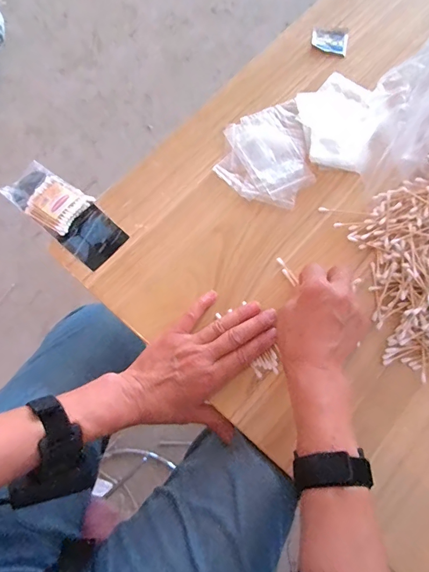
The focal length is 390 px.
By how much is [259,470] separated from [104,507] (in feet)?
0.69

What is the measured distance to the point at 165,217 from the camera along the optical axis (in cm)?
48.4

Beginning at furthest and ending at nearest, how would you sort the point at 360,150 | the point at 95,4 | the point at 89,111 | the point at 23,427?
1. the point at 95,4
2. the point at 89,111
3. the point at 360,150
4. the point at 23,427

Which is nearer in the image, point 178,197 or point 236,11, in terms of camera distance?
point 178,197

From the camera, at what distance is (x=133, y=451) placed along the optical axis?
0.87m

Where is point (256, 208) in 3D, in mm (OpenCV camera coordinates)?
(53, -97, 491)

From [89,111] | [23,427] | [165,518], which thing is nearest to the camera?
[23,427]

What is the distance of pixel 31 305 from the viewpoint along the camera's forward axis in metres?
0.97

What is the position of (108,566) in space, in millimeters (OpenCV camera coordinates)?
(-103, 272, 381)

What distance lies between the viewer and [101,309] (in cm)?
55.6

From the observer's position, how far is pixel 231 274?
462 millimetres

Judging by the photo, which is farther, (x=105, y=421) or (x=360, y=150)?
(x=360, y=150)

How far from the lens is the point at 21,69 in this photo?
1.16 m

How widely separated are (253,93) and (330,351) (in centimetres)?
37.3

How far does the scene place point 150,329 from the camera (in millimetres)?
440

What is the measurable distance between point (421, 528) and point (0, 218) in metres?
1.12

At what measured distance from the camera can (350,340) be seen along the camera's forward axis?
0.38 m

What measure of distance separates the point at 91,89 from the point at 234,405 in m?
1.12

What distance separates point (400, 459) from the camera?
0.41 meters

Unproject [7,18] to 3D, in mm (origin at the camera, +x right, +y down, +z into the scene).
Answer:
(-669, -866, 1273)

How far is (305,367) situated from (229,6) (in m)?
1.36

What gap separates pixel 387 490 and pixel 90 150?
1114mm
